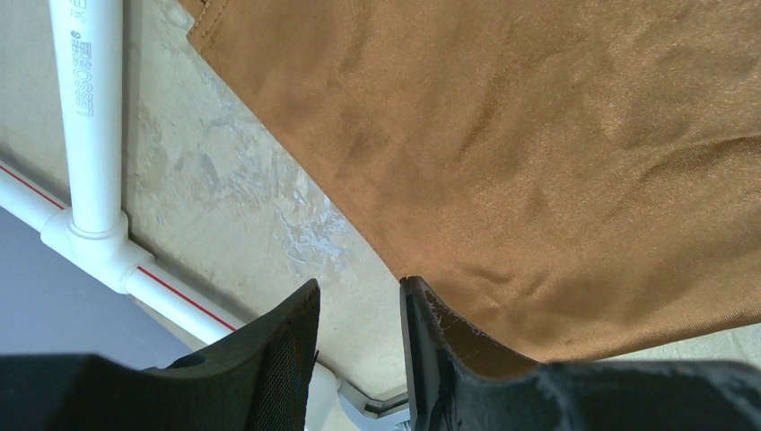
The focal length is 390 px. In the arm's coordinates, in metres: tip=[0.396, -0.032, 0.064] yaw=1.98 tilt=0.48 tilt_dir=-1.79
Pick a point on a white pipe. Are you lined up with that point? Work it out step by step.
White pipe: at (88, 21)
Spot straight below the gripper: (409, 221)
Error right in the picture ≈ -0.136 m
Error up in the picture ≈ 0.084 m
Picture right, in the arm's axes = (cos(yaw), sin(yaw)) = (cos(1.98), sin(1.98)) = (-0.398, 0.917)
Picture up, in the arm's axes = (-sin(yaw), cos(yaw)) = (-0.917, -0.398)
Move = error right × picture right + error up × picture up = -0.136 × (-0.398, 0.917) + 0.084 × (-0.917, -0.398) = (-0.023, -0.158) m
New position = tip + move = (0.396, -0.032) + (-0.023, -0.158) = (0.373, -0.190) m
Length of the move = √((-0.023)² + (-0.158)²) = 0.160 m
Lined up (within 0.02 m)? 0.160 ≥ 0.02, so no
